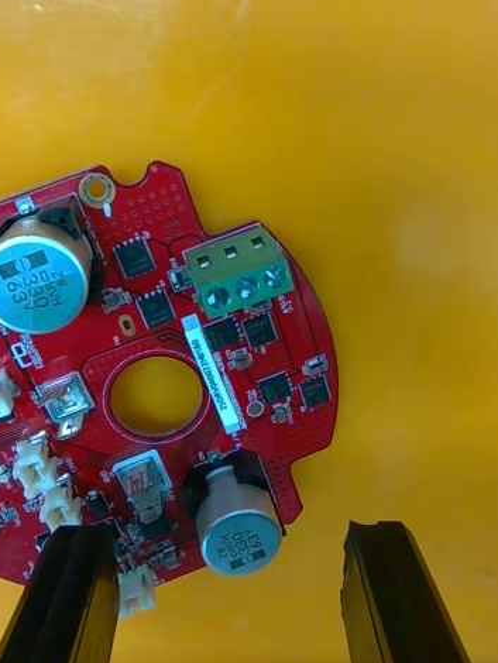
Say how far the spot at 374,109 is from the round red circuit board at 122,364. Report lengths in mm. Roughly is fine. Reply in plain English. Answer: Roughly 66 mm in a straight line.
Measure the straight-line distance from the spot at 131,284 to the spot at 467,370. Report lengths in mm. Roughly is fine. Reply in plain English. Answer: Roughly 73 mm.
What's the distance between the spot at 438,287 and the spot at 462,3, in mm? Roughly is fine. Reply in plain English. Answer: Close to 51 mm.
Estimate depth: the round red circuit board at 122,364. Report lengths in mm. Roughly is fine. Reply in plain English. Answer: It's about 107 mm away.
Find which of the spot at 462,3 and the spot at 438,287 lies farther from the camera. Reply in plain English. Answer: The spot at 438,287.
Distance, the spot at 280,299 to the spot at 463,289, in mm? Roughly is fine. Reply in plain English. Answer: Close to 37 mm.
